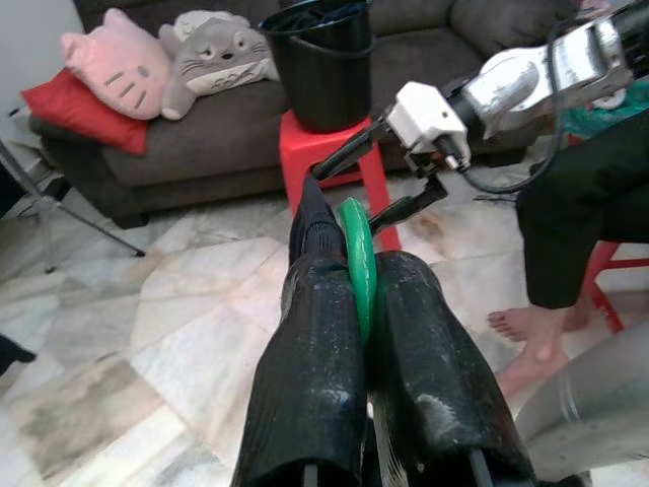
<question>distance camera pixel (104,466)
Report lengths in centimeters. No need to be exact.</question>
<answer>I'd say 99 centimeters.</answer>
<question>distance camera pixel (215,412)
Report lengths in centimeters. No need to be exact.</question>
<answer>I'd say 103 centimeters.</answer>
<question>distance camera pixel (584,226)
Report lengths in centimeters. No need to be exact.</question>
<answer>I'd say 70 centimeters.</answer>
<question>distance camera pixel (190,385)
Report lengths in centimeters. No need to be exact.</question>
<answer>I'd say 110 centimeters.</answer>
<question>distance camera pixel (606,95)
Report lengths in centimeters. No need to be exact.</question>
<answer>I'd say 37 centimeters.</answer>
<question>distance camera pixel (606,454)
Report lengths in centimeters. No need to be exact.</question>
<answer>I'd say 38 centimeters.</answer>
